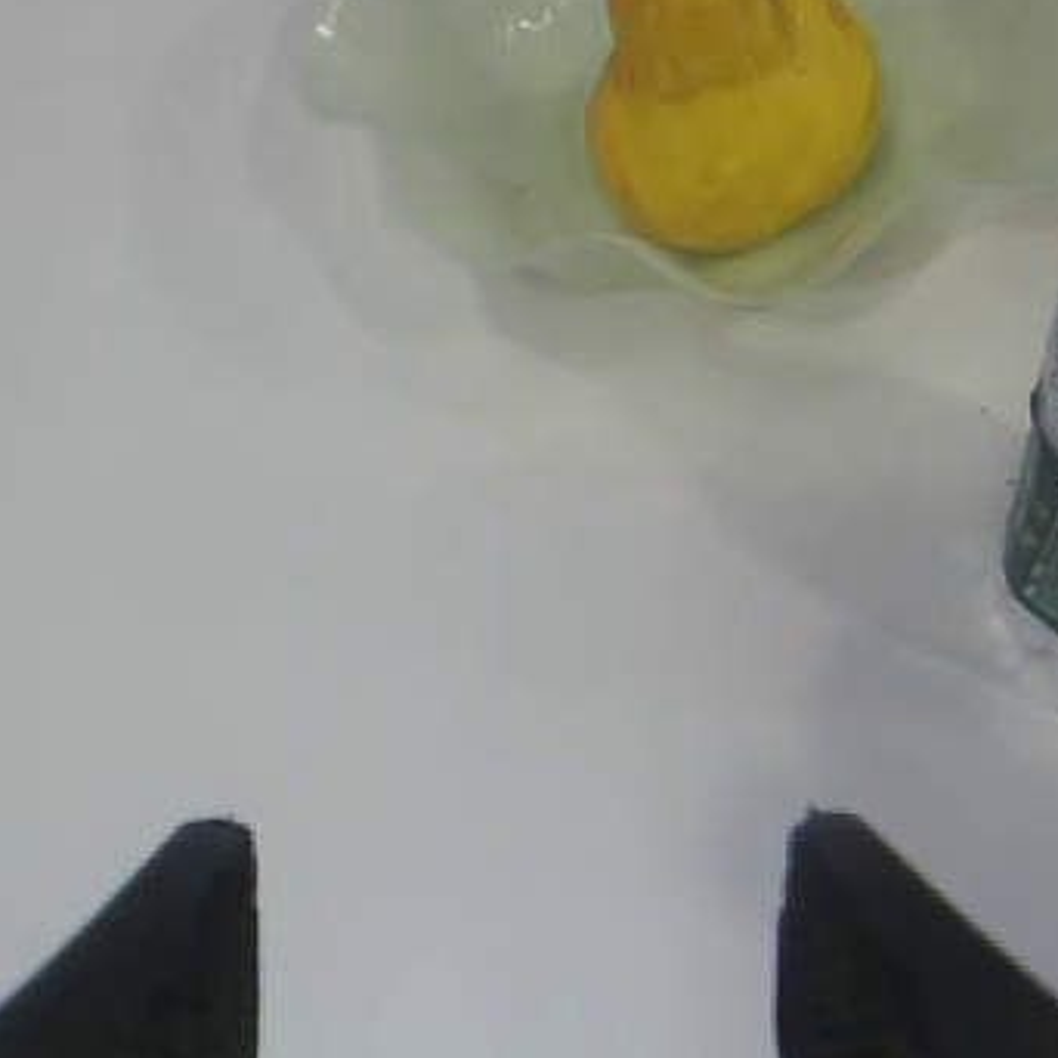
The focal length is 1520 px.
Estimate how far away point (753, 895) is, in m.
0.319
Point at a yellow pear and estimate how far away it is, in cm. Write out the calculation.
Position in the image: (731, 88)
Edges: (603, 68), (881, 117)
Apparent span = sqrt((881 - 603)^2 + (117 - 68)^2) = 282 px
True span ≈ 7.0 cm
Distance from the camera = focal length * true span / apparent span = 1520 * 7.0 / 282 = 37.7 cm
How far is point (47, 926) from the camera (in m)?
0.342
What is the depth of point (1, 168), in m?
0.474
